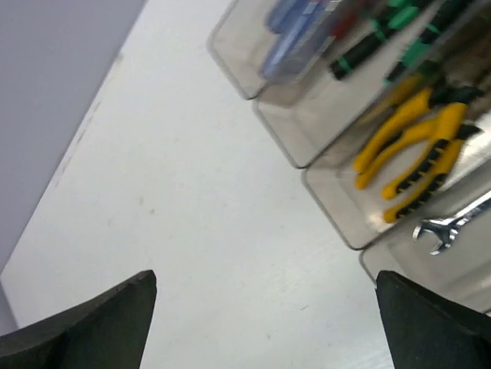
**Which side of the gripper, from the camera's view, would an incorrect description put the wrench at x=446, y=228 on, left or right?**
left

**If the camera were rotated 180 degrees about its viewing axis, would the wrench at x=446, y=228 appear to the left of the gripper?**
yes

